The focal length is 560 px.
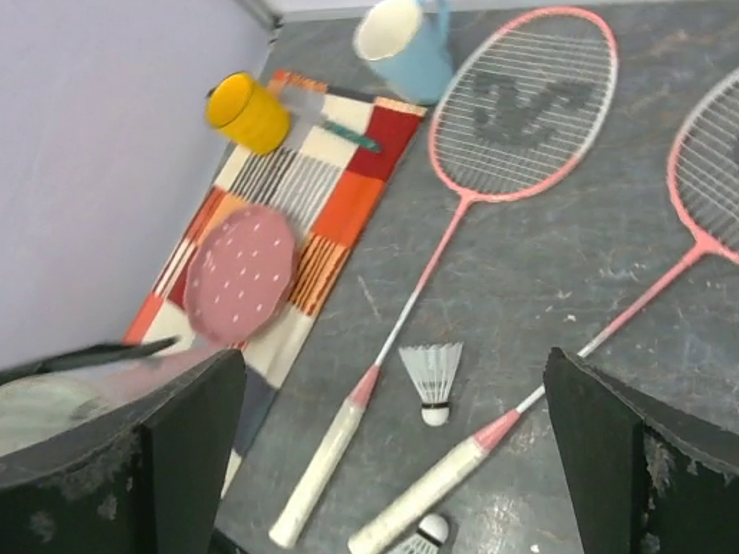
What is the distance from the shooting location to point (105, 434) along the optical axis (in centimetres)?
9.2

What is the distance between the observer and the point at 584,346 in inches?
19.45

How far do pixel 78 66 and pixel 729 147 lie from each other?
0.794 meters

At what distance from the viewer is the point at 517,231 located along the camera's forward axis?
1.859ft

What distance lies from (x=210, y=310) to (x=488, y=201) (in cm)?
40.7

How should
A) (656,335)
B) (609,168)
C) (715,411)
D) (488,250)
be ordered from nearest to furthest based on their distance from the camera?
(715,411)
(656,335)
(609,168)
(488,250)

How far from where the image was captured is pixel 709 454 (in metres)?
0.076

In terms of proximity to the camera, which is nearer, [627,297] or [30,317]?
[627,297]

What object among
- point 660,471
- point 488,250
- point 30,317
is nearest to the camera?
point 660,471

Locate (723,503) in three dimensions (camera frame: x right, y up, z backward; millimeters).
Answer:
(44, -28, -66)

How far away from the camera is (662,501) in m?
0.082

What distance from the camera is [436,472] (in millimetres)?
510

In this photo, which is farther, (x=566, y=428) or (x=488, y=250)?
(x=488, y=250)

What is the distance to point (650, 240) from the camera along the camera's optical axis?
49.0 centimetres

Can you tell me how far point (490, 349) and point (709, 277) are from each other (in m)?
0.203

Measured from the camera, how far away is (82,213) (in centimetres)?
83.0

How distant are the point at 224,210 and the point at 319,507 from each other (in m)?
0.446

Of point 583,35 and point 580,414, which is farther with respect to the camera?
point 583,35

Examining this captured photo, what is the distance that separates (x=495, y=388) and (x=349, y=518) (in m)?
0.203

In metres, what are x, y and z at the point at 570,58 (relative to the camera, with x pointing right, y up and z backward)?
(0.217, 0.236, -0.593)

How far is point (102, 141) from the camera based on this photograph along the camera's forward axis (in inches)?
32.55

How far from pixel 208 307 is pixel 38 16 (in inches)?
16.79

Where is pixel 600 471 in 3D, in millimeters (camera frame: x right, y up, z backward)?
(46, -38, -107)
